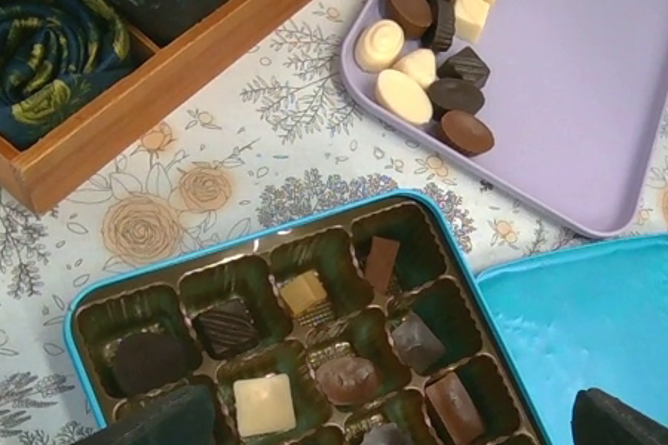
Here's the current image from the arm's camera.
Where does the chocolate at 224,324 sit, left or right, with respect to the gripper?
left
How far is the teal lid at 604,312 from the end effector fingertips in mm? Leave out the unit.
292
Check whether the lavender tray at 579,45 sits less than 900 mm away from the jaw tips. True or false?
True.
In the direction the fingers point, how far is the chocolate at 224,324 ahead of the jaws in mm? Leave out the unit.
105
